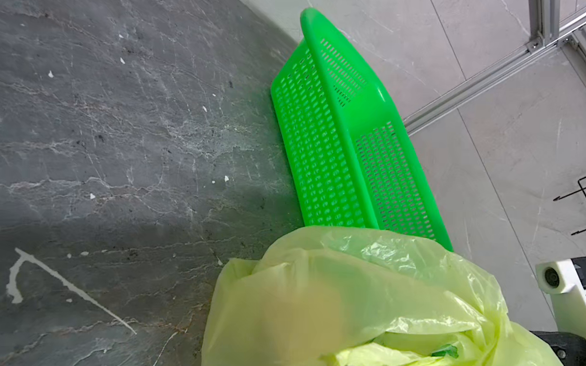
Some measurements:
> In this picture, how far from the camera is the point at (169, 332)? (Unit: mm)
About 208mm from the camera.
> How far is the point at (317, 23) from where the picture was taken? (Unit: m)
Its depth is about 0.408m.
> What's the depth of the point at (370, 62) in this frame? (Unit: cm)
That's 68.3cm.
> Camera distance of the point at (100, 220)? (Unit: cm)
21.1cm.
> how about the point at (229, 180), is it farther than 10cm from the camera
Yes.
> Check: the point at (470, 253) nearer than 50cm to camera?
No.
